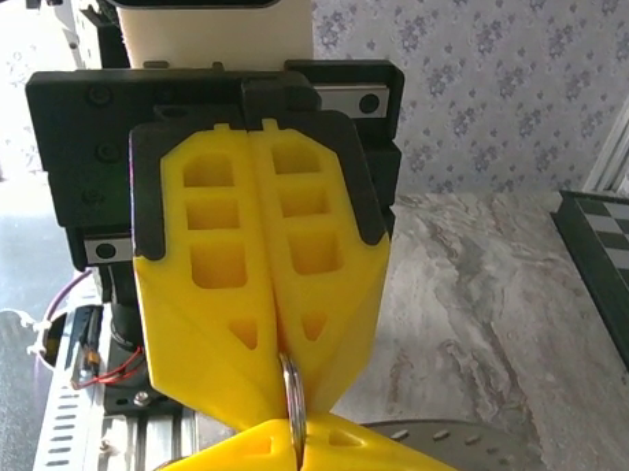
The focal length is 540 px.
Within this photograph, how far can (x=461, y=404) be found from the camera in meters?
0.52

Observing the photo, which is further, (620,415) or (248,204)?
(620,415)

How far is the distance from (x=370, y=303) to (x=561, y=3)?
0.81 m

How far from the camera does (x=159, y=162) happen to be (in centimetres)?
11.3

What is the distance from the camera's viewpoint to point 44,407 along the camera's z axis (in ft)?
1.52

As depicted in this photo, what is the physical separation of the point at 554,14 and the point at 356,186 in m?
0.79

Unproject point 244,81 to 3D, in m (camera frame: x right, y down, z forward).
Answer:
(-0.018, -0.039, 0.135)

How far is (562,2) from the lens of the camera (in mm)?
762

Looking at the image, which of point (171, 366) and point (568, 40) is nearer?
point (171, 366)

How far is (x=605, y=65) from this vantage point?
32.97 inches

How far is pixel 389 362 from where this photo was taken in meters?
0.55

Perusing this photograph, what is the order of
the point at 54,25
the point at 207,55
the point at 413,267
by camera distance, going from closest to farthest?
1. the point at 207,55
2. the point at 54,25
3. the point at 413,267

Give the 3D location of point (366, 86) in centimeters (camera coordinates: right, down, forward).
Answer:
(1.5, -4.3, 15.6)

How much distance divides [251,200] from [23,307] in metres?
0.54

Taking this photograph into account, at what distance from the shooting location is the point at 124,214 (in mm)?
150

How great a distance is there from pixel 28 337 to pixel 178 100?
48.2 cm

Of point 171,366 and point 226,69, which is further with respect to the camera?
point 226,69

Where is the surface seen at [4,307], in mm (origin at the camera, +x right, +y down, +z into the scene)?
(-328, 76, 549)

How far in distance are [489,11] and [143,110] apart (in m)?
0.73

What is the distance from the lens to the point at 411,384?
53.4 cm

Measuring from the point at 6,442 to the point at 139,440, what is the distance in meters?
0.11

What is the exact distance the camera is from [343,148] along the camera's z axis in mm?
123

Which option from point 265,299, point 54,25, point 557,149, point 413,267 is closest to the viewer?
point 265,299
